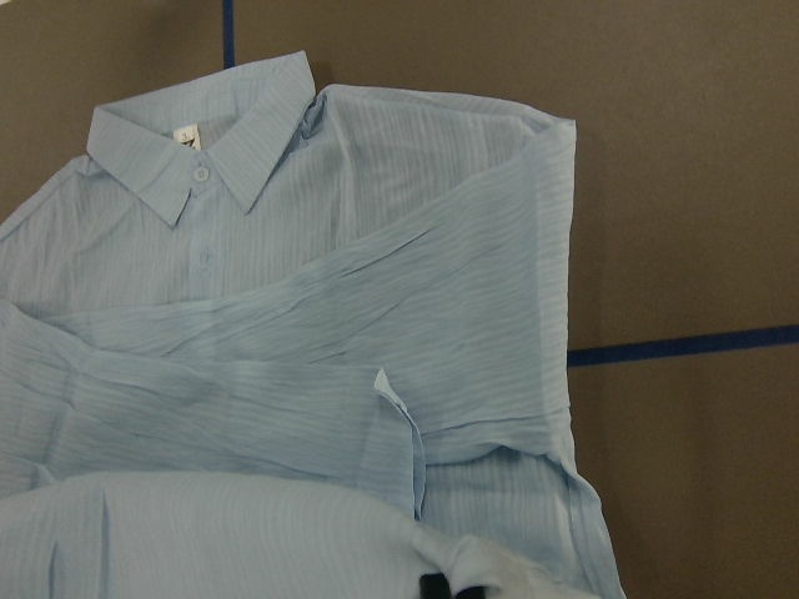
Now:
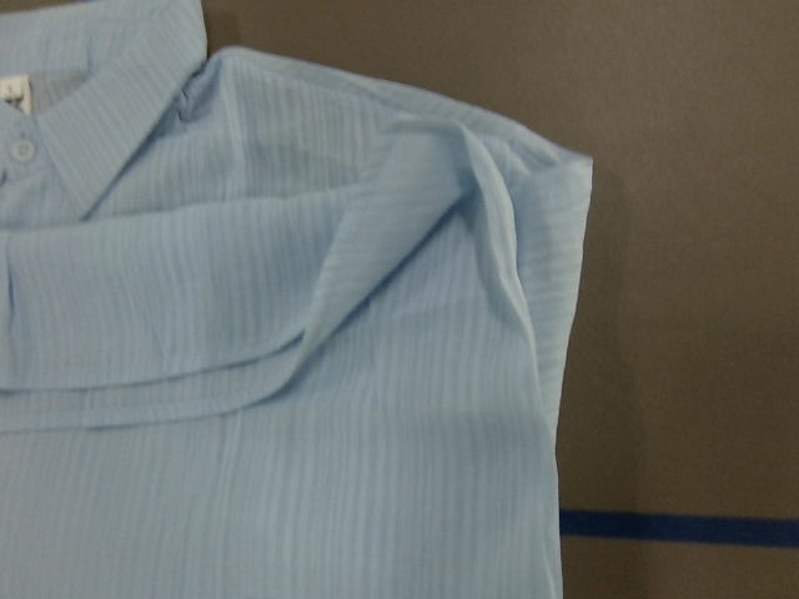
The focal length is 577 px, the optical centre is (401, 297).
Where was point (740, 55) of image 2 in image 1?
[667, 38]
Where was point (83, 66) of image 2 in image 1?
[233, 112]
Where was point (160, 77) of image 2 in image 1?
[287, 112]
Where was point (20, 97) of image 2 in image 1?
[192, 139]
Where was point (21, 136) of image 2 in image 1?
[199, 165]
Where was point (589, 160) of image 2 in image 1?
[572, 121]
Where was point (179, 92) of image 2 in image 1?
[301, 120]
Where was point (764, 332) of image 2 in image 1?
[699, 213]
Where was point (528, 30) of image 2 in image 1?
[525, 43]
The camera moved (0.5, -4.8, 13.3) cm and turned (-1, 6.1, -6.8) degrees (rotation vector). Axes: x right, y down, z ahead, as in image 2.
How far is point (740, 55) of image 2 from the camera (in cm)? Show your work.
In image 1: (667, 38)
Lens distortion: small
Without the rotation = (667, 38) rotated by (1, -6.1, 6.8) degrees = (625, 66)
Shift in x = 625 - 740 = -115 px
Pixels from centre = 625 - 401 = 224 px
Depth = (focal length * move right - pixels from centre * move ahead) / shift = (577 * 0.5 - 224 * 13.3) / (-115) = (288.5 - 2979.2) / (-115) = -2690.7 / (-115) = 23.4 cm
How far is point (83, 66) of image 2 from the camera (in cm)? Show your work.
In image 1: (233, 112)
Lens distortion: small
Without the rotation = (233, 112) rotated by (1, -6.1, 6.8) degrees = (188, 71)
Shift in x = 188 - 83 = 105 px
Pixels from centre = 188 - 401 = -213 px
Depth = (focal length * move right - pixels from centre * move ahead) / shift = (577 * 0.5 - (-213) * 13.3) / 105 = (288.5 - (-2832.9)) / 105 = 3121.4 / 105 = 29.7 cm
